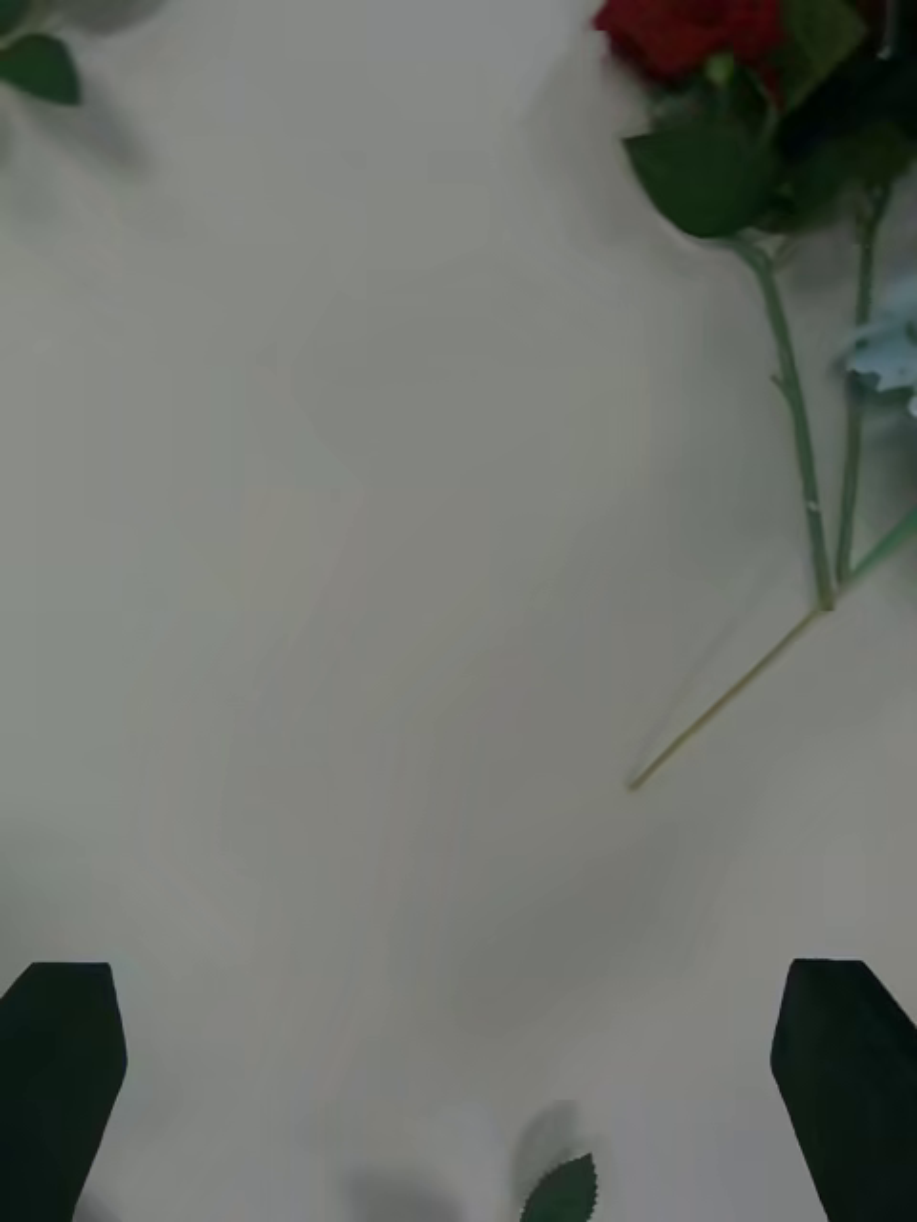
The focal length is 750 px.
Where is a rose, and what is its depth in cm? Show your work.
Pixel: (692, 27)
Opposite edges: (610, 42), (778, 42)
Span in the image = 778 − 610 = 168 px
Real span ≈ 7.0 cm
Distance = focal length × real span / span in the image = 750 × 7.0 / 168 = 31.2 cm
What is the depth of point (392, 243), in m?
0.321
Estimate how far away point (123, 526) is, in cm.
30.1
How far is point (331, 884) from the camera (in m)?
0.315
